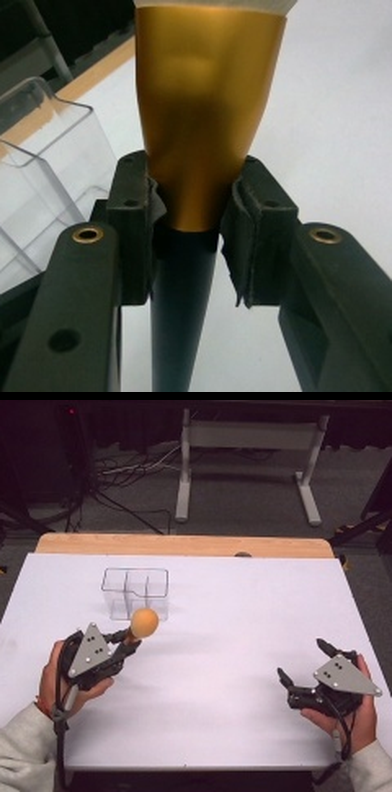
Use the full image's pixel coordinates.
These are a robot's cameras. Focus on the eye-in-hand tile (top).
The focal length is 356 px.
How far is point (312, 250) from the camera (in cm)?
7.0
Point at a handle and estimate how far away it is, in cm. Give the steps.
Location: (186, 270)
Endpoints: (150, 307), (204, 312)
Size in pixels = √((204 − 150)² + (312 − 307)²) = 54 px
Actual size ≈ 1.6 cm
Distance from the camera = focal length × actual size / size in pixels = 356 × 1.6 / 54 = 10.5 cm
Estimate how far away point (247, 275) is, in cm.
8.6
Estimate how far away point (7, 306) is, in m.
0.069
